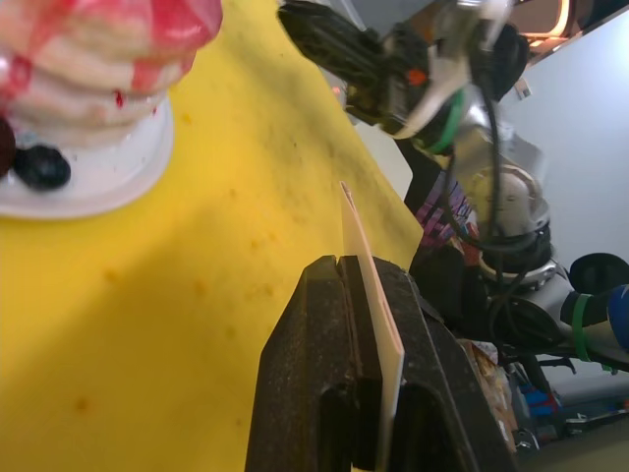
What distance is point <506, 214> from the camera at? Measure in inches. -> Depth: 11.8 in.
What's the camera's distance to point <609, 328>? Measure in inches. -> The camera is 11.4 in from point <609, 328>.
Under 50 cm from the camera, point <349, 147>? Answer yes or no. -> Yes.
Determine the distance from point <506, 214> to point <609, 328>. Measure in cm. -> I get 11.5 cm.
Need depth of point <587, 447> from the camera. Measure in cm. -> 23.4 cm.
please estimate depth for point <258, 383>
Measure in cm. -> That's 6.1 cm.
